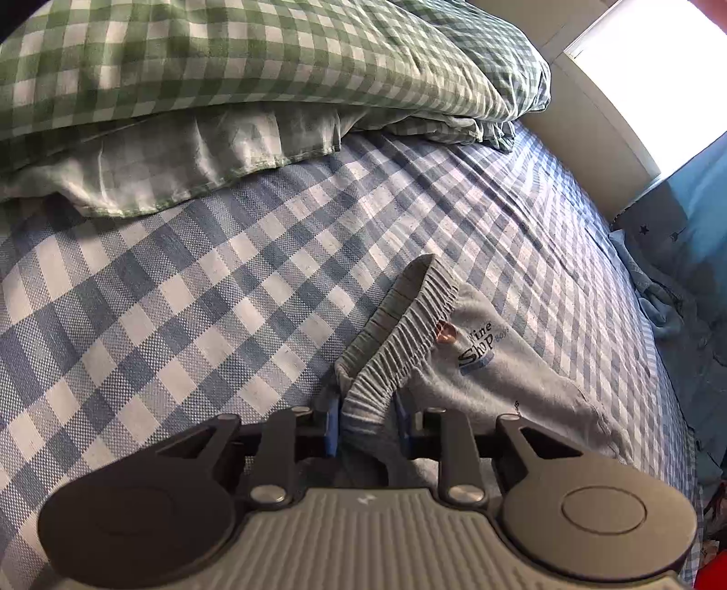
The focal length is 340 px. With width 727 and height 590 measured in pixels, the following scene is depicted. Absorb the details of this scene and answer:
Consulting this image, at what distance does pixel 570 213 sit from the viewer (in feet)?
1.98

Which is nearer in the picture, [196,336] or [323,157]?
[196,336]

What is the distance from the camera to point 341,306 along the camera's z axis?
19.0cm

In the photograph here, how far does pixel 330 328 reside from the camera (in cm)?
17.9

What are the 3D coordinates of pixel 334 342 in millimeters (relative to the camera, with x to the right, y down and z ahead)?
(-17, 15, 177)

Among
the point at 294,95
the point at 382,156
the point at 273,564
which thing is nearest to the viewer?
the point at 273,564

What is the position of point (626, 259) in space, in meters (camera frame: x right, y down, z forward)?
(0.720, -0.153, 0.725)

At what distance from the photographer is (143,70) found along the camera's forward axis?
0.10m

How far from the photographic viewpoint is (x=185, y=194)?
0.521 ft

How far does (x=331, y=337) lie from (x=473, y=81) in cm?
31.6

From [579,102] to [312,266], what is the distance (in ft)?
3.41

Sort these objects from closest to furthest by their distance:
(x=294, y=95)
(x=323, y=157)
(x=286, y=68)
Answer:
(x=286, y=68) < (x=294, y=95) < (x=323, y=157)

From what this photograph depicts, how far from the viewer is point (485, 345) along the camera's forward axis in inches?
7.83

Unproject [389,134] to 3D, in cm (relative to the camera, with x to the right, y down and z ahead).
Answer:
(2.2, -18.7, 31.4)

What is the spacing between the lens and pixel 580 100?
0.70m

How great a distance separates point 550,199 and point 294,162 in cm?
52.2

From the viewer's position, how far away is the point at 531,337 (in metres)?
0.28

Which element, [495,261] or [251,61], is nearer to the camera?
[251,61]

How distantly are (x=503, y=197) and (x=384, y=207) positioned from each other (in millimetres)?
226

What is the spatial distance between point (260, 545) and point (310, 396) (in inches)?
4.34

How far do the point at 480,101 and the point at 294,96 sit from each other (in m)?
0.24

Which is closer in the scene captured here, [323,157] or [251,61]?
[251,61]

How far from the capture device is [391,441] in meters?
0.13
